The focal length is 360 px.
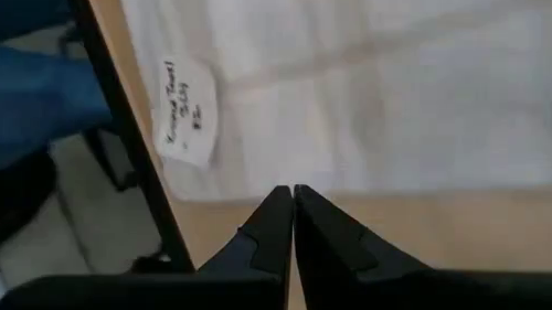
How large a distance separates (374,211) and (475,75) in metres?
0.06

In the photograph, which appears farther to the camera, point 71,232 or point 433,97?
point 71,232

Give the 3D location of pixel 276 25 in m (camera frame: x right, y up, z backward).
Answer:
(0.000, 0.052, -0.141)

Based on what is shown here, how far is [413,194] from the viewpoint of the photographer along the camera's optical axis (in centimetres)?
13.6

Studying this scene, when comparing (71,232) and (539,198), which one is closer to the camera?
(539,198)

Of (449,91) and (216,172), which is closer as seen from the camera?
(449,91)

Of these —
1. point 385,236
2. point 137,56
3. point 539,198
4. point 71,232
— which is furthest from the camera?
point 71,232

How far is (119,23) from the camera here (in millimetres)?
184

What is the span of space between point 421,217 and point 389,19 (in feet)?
0.24

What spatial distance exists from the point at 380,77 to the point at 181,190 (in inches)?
4.96

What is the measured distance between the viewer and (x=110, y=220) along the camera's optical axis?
4.637 feet

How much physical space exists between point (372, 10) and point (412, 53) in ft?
0.07

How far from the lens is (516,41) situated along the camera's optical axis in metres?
0.10

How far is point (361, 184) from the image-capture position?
14.5cm

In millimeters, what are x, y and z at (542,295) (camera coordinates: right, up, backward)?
(25, -13, -35)

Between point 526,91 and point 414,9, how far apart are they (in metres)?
0.04

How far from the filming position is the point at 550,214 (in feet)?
0.38

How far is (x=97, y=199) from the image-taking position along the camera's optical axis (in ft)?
4.64

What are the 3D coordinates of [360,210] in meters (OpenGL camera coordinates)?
(0.034, -0.023, -0.149)

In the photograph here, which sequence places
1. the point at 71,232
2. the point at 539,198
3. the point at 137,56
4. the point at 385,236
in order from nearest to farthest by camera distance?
the point at 539,198 → the point at 385,236 → the point at 137,56 → the point at 71,232

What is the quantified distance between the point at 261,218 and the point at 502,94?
0.09m

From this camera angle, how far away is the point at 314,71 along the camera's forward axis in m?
0.14

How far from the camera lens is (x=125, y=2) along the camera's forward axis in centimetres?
17.8
